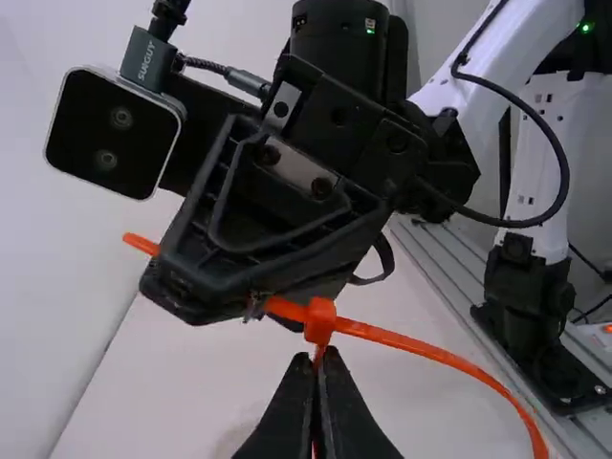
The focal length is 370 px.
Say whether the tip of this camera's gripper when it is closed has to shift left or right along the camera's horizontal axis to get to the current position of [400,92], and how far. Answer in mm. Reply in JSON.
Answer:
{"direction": "right", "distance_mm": 53}

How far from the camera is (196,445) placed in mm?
519

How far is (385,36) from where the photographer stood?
206mm

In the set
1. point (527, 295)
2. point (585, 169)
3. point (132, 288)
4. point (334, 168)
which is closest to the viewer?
point (334, 168)

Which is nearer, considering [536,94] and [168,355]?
[536,94]

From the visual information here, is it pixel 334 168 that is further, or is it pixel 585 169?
pixel 585 169

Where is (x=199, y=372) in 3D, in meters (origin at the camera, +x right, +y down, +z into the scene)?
(-0.201, 0.244, 0.651)

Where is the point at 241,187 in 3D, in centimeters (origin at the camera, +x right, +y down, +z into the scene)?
(-2.6, -1.6, 13.2)

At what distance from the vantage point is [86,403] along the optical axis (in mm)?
641

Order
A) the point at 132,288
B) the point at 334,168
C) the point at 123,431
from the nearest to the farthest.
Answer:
the point at 334,168
the point at 123,431
the point at 132,288

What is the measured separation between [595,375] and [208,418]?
51.6cm

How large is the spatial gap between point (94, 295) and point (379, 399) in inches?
25.14

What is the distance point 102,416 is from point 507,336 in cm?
63.4

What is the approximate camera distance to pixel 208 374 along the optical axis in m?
0.640

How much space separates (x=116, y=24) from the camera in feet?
2.544

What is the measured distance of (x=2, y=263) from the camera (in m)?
0.587

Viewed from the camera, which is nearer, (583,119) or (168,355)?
(583,119)

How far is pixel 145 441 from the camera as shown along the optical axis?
543 mm

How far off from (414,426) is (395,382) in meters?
0.075

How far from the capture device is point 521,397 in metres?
0.463

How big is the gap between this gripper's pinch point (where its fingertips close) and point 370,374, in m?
0.511

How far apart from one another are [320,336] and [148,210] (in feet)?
3.140

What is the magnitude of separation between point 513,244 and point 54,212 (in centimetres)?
82.0

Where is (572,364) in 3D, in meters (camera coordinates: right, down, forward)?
(0.315, 0.161, 0.452)

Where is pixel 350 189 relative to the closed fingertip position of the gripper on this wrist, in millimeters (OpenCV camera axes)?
(13, -50, 43)

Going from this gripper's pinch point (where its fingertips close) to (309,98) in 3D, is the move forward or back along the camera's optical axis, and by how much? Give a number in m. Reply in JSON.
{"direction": "forward", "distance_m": 0.052}

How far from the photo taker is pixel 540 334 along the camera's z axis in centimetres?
45.2
